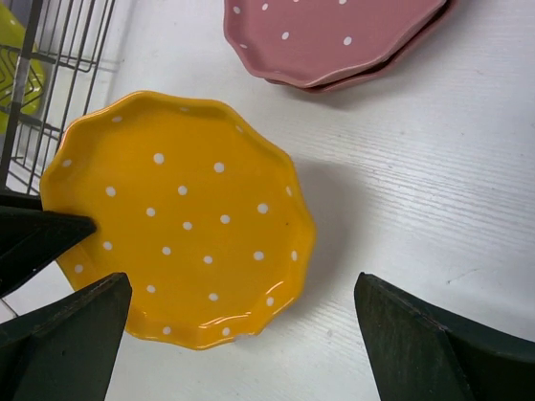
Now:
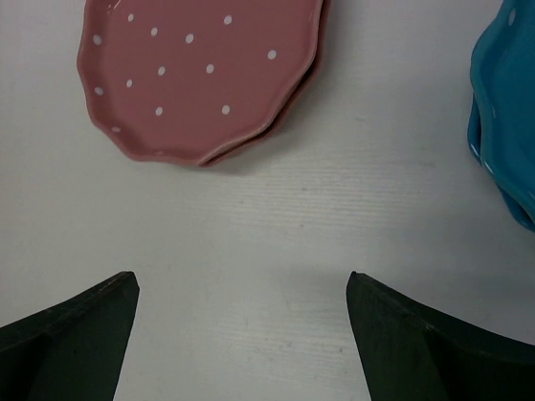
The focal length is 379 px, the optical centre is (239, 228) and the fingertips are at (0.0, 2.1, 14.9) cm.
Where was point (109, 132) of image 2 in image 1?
[237, 47]
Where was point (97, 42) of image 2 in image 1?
out of view
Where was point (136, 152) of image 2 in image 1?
[256, 68]
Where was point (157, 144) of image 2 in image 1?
[276, 63]
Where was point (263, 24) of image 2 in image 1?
out of view
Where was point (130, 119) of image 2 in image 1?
[258, 39]
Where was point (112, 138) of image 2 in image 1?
[238, 53]
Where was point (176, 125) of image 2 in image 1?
[297, 50]
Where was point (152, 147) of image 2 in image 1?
[271, 66]
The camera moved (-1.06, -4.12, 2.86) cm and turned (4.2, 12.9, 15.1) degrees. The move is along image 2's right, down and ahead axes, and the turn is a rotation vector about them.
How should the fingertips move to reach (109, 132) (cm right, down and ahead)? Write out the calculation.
Match in image 1: (237, 47)
Lens distortion: small
Without the rotation = (237, 47) rotated by (-4.2, -12.9, -15.1) degrees = (108, 91)
Disparity in y = 91 − 132 = -41 px
Pixels from centre = 91 − 228 = -137 px
Depth = (focal length × move down − pixels from centre × move ahead) ÷ disparity = (379 × (-4.12) − (-137) × 2.86) ÷ (-41) = (-1561.48 − (-391.82)) ÷ (-41) = -1169.66 ÷ (-41) = 28.5 cm
Right of the camera = (x − centre x) × depth ÷ focal length = (109 − 239) × 28.5 ÷ 379 = -9.8 cm
Down from the camera = (y − centre y) × depth ÷ focal length = (132 − 228) × 28.5 ÷ 379 = -7.2 cm
Offset = (right, down, depth) − fingertips = (-9.8, -7.2, 28.5) − (0.0, 2.1, 14.9) = (-9.8, -9.3, 13.6) cm
Would closing now pinch that exact spot? no
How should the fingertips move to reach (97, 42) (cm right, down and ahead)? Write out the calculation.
Match in image 1: out of view, so can't triangulate
Depth ≈ 30.3 cm
Right of the camera ≈ -11.6 cm
Down from the camera ≈ -15.1 cm
Offset = (right, down, depth) − fingertips = (-11.6, -15.1, 30.3) − (0.0, 2.1, 14.9) = (-11.6, -17.2, 15.4) cm
Would closing now pinch that exact spot? no
